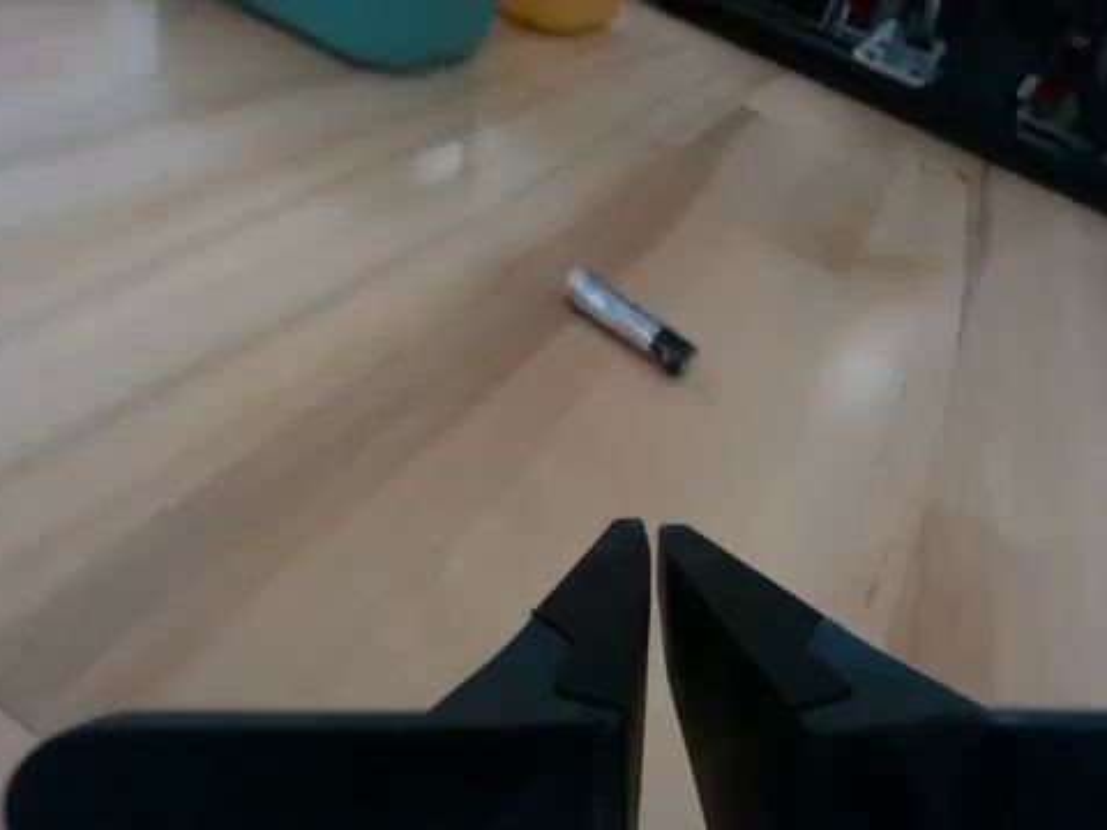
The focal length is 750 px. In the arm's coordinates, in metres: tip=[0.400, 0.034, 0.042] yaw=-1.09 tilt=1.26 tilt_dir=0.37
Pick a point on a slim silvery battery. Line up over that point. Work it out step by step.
Slim silvery battery: at (623, 319)
Spot straight below the gripper: (564, 699)
Gap right in the image ≈ 0.011 m
Gap up in the image ≈ 0.114 m
Image right, in the arm's axes = (cos(yaw), sin(yaw)) = (cos(-1.09), sin(-1.09)) = (0.462, -0.887)
Image up, in the arm's axes = (-sin(yaw), cos(yaw)) = (0.887, 0.462)
Move = gap right * image right + gap up * image up = 0.011 * (0.462, -0.887) + 0.114 * (0.887, 0.462) = (0.106, 0.043) m
Target = tip + move = (0.400, 0.034) + (0.106, 0.043) = (0.506, 0.077) m
Distance to move = sqrt(0.106^2 + 0.043^2) = 0.114 m
Lined up already (within 0.02 m)? 0.114 >= 0.02, so no
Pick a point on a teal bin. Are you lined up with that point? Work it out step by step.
Teal bin: at (386, 33)
Spot straight below the gripper: (564, 699)
Gap right in the image ≈ -0.088 m
Gap up in the image ≈ 0.252 m
Image right, in the arm's axes = (cos(yaw), sin(yaw)) = (cos(-1.09), sin(-1.09)) = (0.462, -0.887)
Image up, in the arm's axes = (-sin(yaw), cos(yaw)) = (0.887, 0.462)
Move = gap right * image right + gap up * image up = -0.088 * (0.462, -0.887) + 0.252 * (0.887, 0.462) = (0.183, 0.194) m
Target = tip + move = (0.400, 0.034) + (0.183, 0.194) = (0.583, 0.228) m
Distance to move = sqrt(0.183^2 + 0.194^2) = 0.267 m
Lined up (within 0.02 m)? 0.267 >= 0.02, so no
